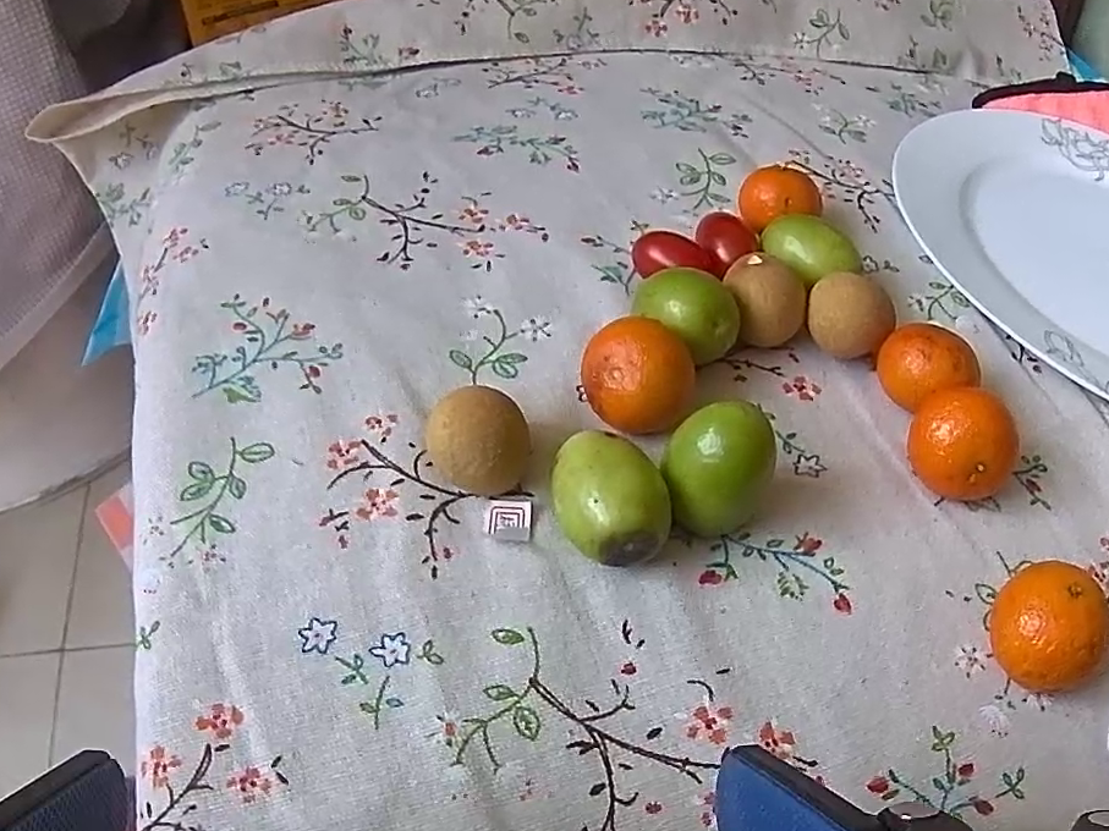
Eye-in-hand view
**Question:** Check whether the width of the brown fruit is under 5 cm. Answer yes or no.
**Answer:** yes

**Question:** Tell me the distance from the viewpoint to the brown fruit. Report lengths in centimetres.
**Answer:** 22.8

**Question:** What depth does the camera see the small white tag at (centimetres)?
**Answer:** 23.5

